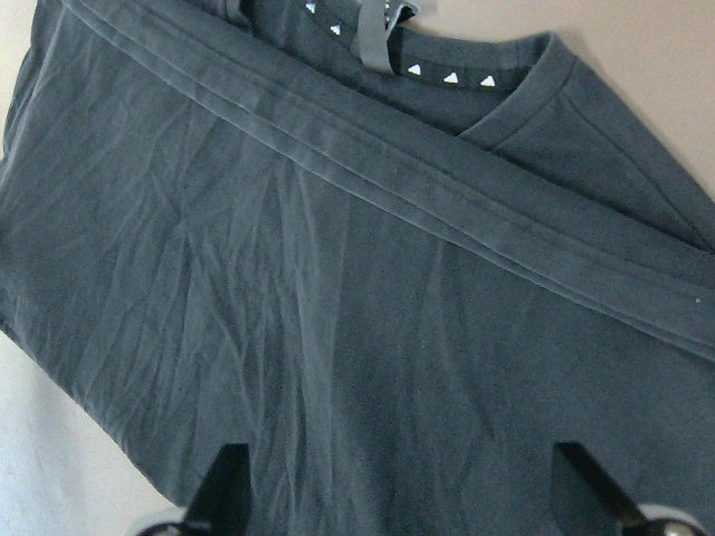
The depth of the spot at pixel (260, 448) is thirty-two centimetres.
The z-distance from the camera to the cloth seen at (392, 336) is twenty-eight centimetres.
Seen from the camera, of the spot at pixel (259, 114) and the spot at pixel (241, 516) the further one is the spot at pixel (259, 114).
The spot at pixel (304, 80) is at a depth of thirty centimetres.
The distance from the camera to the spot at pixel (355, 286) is twenty-nine centimetres.
